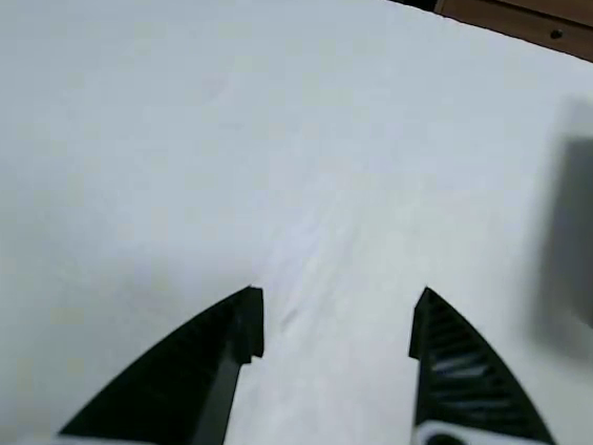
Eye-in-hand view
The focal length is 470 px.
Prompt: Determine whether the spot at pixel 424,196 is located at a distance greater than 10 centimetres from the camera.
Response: Yes.

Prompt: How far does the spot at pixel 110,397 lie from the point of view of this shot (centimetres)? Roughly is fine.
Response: About 9 centimetres.

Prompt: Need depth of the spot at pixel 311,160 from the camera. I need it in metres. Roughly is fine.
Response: About 0.26 metres.

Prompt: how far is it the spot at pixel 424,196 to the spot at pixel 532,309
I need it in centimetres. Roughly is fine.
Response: About 8 centimetres.

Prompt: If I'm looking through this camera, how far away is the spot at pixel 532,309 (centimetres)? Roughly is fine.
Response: About 22 centimetres.

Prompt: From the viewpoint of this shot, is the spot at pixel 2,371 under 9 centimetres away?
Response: No.

